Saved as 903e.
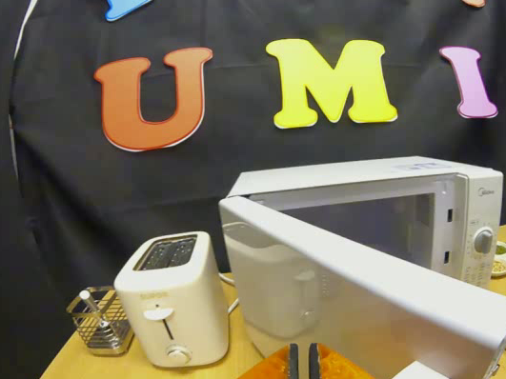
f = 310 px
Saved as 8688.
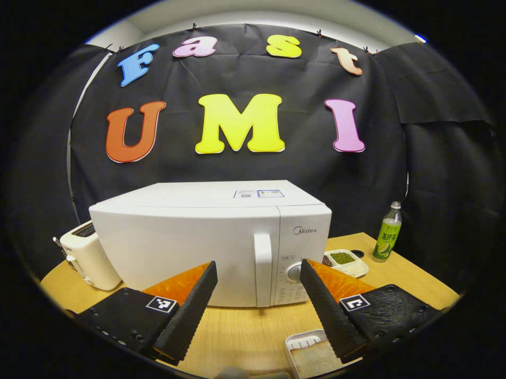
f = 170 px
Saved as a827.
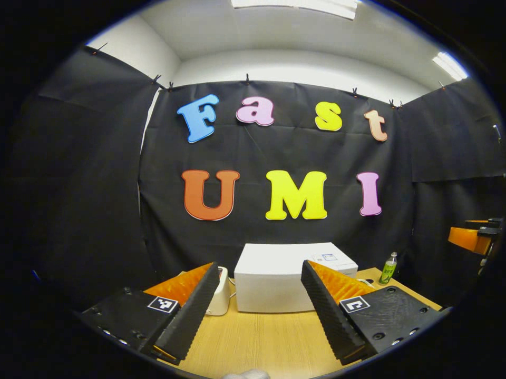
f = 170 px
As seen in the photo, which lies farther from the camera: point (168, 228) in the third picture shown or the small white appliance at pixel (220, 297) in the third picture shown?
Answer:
point (168, 228) in the third picture shown
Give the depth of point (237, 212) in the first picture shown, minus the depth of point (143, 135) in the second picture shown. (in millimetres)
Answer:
-248 millimetres
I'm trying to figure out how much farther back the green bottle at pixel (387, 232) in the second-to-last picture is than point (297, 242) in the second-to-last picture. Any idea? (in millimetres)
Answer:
approx. 114 millimetres
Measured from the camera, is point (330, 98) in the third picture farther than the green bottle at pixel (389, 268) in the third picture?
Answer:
yes
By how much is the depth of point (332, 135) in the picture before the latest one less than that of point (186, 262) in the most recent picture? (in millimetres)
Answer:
191 millimetres
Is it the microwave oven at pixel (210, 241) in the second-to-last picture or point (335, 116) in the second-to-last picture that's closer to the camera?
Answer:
the microwave oven at pixel (210, 241) in the second-to-last picture
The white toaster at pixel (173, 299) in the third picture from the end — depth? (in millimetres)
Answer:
approx. 327 millimetres
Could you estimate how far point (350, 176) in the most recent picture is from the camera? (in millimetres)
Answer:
approx. 853 millimetres
